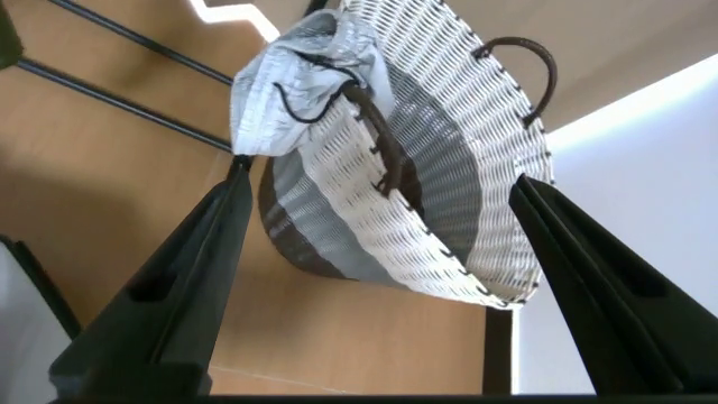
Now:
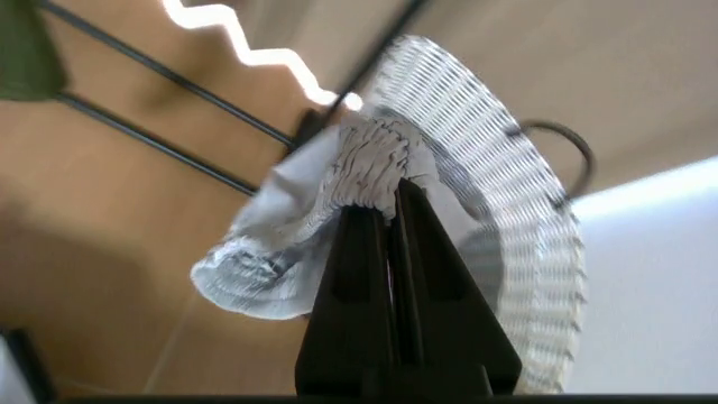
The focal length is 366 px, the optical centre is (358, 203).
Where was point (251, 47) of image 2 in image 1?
[209, 4]
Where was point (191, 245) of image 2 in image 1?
[173, 203]
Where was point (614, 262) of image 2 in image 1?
[587, 185]
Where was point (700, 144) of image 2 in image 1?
[658, 58]
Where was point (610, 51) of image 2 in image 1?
out of view
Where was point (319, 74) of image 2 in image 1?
[283, 27]
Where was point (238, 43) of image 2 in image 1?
[196, 3]
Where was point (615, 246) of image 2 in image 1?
[587, 170]
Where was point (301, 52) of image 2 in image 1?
[261, 7]
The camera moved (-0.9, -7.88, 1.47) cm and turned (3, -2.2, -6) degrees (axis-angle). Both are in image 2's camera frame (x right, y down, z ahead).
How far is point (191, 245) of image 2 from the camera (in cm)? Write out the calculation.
Same point in image 1: (173, 203)
Lens distortion: small
Without the rotation = (173, 203) rotated by (-3, 2.2, 6) degrees = (190, 204)
Disparity in y = 204 - 245 = -41 px
Pixels from centre = 204 - 203 = 1 px
Depth = (focal length · move down - pixels from centre · move ahead) / disparity = (366 · (-7.88) - 1 · 1.47) / (-41) = (-2884.08 - 1.47) / (-41) = -2885.55 / (-41) = 70.4 cm
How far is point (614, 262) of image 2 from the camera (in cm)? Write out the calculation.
Same point in image 1: (587, 185)
Lens distortion: small
Without the rotation = (587, 185) rotated by (-3, 2.2, 6) degrees = (607, 229)
Disparity in y = 229 - 262 = -33 px
Pixels from centre = 229 - 203 = 26 px
Depth = (focal length · move down - pixels from centre · move ahead) / disparity = (366 · (-7.88) - 26 · 1.47) / (-33) = (-2884.08 - 38.22) / (-33) = -2922.3 / (-33) = 88.6 cm
